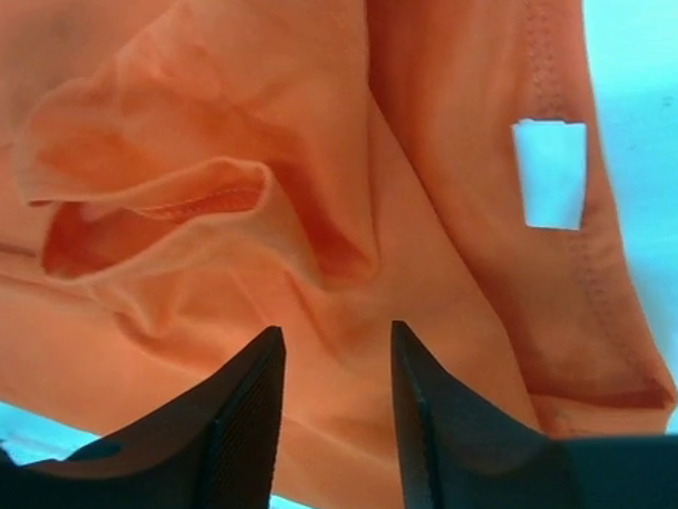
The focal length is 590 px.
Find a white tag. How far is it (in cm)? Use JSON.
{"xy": [554, 172], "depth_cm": 14.0}
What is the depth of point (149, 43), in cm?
18.3
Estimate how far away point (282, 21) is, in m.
0.13
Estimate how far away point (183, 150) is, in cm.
18.7
